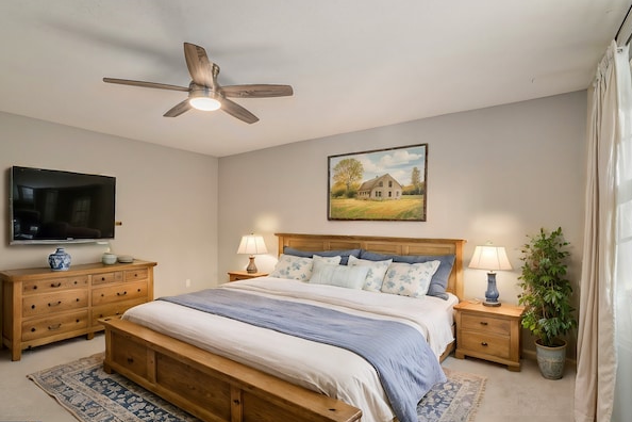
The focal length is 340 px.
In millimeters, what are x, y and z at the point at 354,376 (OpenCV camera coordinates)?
(213, 905, 1854)

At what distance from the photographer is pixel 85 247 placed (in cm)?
437

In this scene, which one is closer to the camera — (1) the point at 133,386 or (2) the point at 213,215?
(1) the point at 133,386

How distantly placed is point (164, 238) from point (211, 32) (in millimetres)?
3806

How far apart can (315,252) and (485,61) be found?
2993 millimetres

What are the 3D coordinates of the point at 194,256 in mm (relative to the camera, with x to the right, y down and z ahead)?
(-2045, 761, 5724)

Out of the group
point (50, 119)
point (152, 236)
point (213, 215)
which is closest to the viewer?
point (50, 119)

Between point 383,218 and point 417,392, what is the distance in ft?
7.77

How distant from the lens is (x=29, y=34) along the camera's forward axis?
224 centimetres

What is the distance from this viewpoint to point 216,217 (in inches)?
242

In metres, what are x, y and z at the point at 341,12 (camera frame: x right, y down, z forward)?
(0.15, -1.16, 2.02)

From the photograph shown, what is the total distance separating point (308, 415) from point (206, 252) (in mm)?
4657

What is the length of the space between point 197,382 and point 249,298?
1.09 metres

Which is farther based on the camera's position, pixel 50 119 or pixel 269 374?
pixel 50 119

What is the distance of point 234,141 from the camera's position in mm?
5023

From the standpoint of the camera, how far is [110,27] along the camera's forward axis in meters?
2.16

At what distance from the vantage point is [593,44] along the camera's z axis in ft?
7.83

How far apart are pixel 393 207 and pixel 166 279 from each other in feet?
11.8

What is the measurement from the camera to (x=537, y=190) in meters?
3.39

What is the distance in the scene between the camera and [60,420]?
7.71ft

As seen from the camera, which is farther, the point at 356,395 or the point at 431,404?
the point at 431,404

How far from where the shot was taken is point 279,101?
3448 millimetres

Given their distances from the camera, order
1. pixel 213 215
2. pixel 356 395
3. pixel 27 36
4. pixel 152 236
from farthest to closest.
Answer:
pixel 213 215
pixel 152 236
pixel 27 36
pixel 356 395
